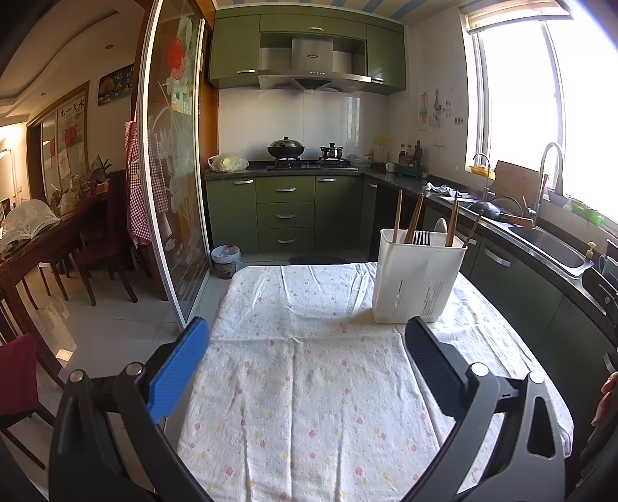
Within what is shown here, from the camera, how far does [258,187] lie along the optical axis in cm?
178.9

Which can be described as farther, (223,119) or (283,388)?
(223,119)

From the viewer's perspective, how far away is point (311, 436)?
218 mm

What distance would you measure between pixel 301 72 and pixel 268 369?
200.8cm

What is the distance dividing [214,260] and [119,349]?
1.02m

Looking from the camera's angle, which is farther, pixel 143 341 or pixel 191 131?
pixel 191 131

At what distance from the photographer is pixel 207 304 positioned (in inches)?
60.57

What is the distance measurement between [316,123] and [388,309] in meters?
2.23

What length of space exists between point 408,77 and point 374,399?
8.011 ft

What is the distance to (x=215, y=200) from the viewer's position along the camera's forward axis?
1780 millimetres

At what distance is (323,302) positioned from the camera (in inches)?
18.17

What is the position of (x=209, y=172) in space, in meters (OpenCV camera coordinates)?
(-0.777, -0.646, 1.710)

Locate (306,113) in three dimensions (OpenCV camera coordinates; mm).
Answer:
(0, -1390, 2063)

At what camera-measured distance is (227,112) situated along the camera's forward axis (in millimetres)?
1937

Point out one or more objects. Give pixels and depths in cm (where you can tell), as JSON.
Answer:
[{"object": "spoon", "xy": [440, 224], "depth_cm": 37.4}, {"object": "glass sliding door", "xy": [174, 174]}, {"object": "floral cloth", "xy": [309, 386], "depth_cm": 28.8}, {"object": "white plastic utensil holder", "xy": [419, 280], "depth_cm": 35.1}]

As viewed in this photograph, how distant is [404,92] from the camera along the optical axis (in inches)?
69.00

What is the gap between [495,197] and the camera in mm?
995

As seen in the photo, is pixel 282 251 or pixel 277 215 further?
pixel 282 251
